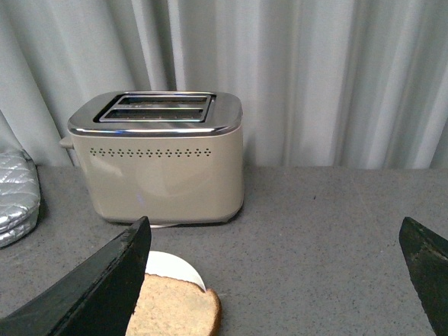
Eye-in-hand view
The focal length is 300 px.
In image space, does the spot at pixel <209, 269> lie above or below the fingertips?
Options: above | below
below
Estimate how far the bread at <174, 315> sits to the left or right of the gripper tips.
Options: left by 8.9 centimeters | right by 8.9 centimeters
left by 8.9 centimeters
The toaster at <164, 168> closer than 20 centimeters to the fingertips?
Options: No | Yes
No
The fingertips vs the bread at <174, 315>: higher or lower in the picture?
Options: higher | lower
higher
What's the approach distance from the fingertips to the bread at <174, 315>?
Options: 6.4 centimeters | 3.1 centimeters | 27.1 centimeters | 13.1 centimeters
13.1 centimeters
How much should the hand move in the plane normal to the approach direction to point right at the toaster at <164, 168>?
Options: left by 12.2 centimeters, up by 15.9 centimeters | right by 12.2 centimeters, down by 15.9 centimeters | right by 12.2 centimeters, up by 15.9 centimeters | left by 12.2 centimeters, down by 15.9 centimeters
left by 12.2 centimeters, down by 15.9 centimeters
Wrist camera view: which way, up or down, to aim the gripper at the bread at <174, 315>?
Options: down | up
down
